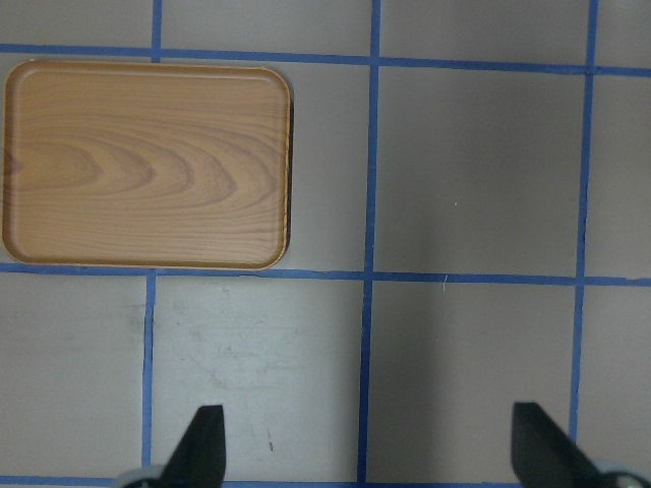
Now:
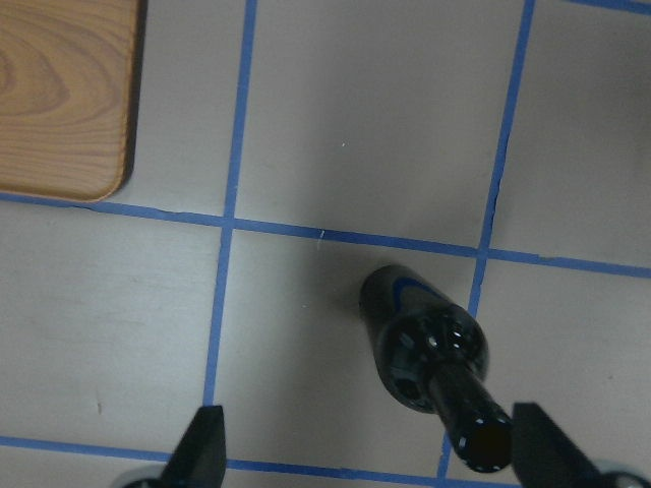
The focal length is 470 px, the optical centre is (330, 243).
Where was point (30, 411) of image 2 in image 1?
hidden
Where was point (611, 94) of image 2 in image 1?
out of view
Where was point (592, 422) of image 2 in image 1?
out of view
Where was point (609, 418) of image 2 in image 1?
out of view
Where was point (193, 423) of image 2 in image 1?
on the gripper
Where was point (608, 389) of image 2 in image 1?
out of view
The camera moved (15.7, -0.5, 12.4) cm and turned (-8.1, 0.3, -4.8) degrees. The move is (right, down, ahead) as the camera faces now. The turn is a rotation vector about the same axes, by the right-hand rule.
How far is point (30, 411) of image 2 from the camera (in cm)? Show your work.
Match in image 1: hidden, so can't triangulate
Depth by eye: about 43.6 cm
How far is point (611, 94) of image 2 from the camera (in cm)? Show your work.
Match in image 1: out of view, so can't triangulate
Depth by eye: about 40.2 cm
